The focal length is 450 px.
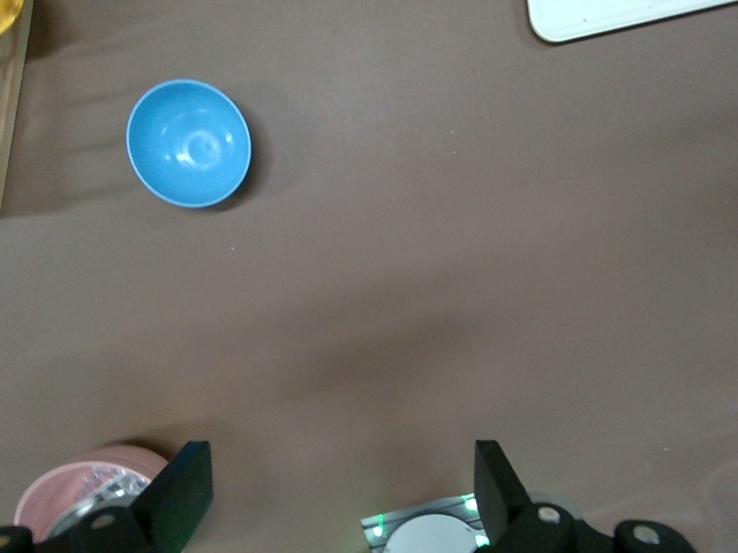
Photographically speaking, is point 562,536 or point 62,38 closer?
point 562,536

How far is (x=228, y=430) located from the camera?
62.2cm

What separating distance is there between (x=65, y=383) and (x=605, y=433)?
0.76 meters

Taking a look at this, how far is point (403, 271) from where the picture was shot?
581 millimetres

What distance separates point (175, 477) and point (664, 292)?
2.156 feet

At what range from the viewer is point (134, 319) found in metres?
0.58

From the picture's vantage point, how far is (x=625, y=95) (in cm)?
54.2

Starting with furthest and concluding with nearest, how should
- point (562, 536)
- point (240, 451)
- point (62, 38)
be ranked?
point (240, 451), point (62, 38), point (562, 536)

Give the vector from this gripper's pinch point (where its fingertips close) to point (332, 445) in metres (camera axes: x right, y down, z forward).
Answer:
(-0.046, 0.171, 0.469)

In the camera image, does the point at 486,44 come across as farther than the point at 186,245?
No

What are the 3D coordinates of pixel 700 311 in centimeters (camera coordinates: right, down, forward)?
(45.2, 4.1, 61.0)

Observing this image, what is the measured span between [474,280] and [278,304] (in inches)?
10.19

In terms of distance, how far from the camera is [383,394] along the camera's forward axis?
0.62 meters

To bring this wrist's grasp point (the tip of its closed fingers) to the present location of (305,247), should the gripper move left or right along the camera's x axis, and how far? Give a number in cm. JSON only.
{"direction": "left", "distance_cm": 7.6}

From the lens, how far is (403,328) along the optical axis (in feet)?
1.97

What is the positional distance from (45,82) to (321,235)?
362 mm

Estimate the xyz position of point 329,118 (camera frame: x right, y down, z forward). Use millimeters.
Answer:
(-52, -196, 535)

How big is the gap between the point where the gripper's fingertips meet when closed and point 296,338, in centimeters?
44.1

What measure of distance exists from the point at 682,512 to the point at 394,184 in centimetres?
66.6

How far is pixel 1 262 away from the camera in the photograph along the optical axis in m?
0.56

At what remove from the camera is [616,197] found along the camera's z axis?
0.57 meters

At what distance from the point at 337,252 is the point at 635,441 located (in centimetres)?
51.8

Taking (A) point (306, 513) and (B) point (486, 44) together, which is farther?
(A) point (306, 513)

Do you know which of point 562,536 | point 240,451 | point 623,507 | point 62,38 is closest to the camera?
point 562,536

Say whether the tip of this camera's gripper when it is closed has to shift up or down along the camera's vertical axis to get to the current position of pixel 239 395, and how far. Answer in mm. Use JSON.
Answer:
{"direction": "down", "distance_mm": 94}

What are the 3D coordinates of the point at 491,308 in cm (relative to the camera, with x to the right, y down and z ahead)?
(15.9, 3.6, 59.7)

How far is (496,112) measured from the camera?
0.54 meters
